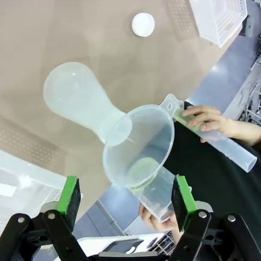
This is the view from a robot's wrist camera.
Length of the straight line joining pixel 204,101 and the funnel at 140,141 in centimetres?
The 3D distance between pixel 204,101 and the funnel at 140,141 comes to 278.8 centimetres.

Is the camera closer to pixel 68,200 than to the funnel at 140,141?
Yes

Is pixel 136,240 set back farther from the camera than pixel 75,148?
Yes

Depth ordering question: pixel 107,45 in front of pixel 204,101 relative to the camera?
Yes

Along the viewing direction, how far away is pixel 180,136 in centimetres?
Pixel 180,136 appears at a camera distance of 60.9 centimetres.

What's the depth of pixel 104,107 in this frame in centimetres?
The distance between the lens and pixel 104,107 is 25.8 centimetres.

